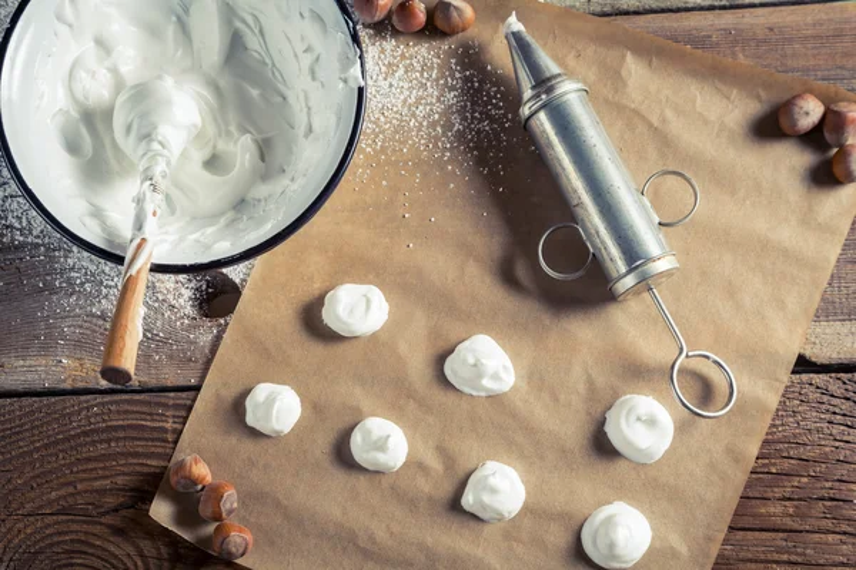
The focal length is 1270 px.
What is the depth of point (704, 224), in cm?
77.4
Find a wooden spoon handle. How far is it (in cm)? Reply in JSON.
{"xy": [127, 324], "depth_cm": 64.2}
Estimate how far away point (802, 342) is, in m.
0.77
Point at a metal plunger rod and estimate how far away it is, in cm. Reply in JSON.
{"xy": [688, 355], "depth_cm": 75.9}
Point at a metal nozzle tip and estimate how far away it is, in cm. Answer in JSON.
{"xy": [527, 56], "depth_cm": 74.5}
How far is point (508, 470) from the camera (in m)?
0.76
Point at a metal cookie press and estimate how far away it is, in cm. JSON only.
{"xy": [602, 194], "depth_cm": 74.1}
